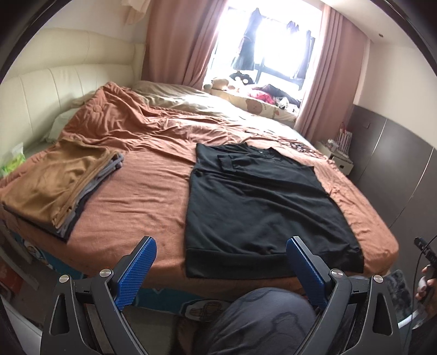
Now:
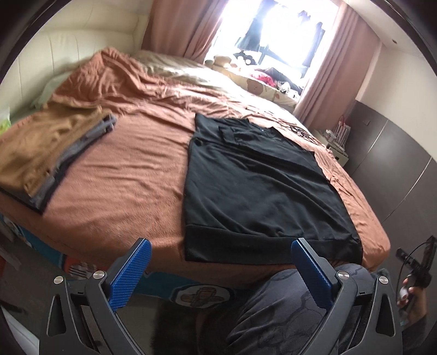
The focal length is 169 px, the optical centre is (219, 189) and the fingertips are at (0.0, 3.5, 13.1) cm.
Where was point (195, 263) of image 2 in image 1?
[195, 279]
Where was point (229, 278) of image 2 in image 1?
[226, 292]
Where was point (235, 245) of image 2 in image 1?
[227, 263]
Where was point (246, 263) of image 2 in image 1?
[239, 279]
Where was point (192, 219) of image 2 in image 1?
[192, 244]
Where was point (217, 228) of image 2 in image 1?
[213, 250]
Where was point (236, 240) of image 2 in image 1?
[229, 259]
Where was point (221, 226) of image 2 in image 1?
[217, 248]
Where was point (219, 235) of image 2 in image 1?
[214, 256]
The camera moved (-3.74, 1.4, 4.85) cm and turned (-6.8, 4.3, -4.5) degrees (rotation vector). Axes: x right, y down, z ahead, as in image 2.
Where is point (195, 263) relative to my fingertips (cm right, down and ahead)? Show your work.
In image 1: (195, 279)
Lens distortion: too large to triangulate
Depth ≈ 21.8 cm
Right of the camera ≈ -3.3 cm
Down from the camera ≈ 10.2 cm
Offset = (right, down, depth) - fingertips = (-3.3, 10.2, 21.8) - (0.0, 3.5, 13.1) = (-3.3, 6.7, 8.7) cm
Is that point where the fingertips would close? no
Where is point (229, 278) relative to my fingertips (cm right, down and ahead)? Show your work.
In image 1: (226, 292)
Lens distortion: large, but it has little effect on this depth
Without the rotation = (226, 292) rotated by (6.8, -4.3, 4.5) degrees = (206, 266)
Disparity in x = 206 - 229 = -23 px
Pixels from centre = 206 - 219 = -13 px
Depth = (focal length * move right - pixels from centre * move ahead) / disparity = (169 * (-3.74) - (-13) * 4.85) / (-23) = (-632.06 - (-63.05)) / (-23) = -569.01 / (-23) = 24.7 cm
Right of the camera ≈ 1.6 cm
Down from the camera ≈ 14.4 cm
Offset = (right, down, depth) - fingertips = (1.6, 14.4, 24.7) - (0.0, 3.5, 13.1) = (1.6, 10.9, 11.6) cm
Is that point where the fingertips would close? no
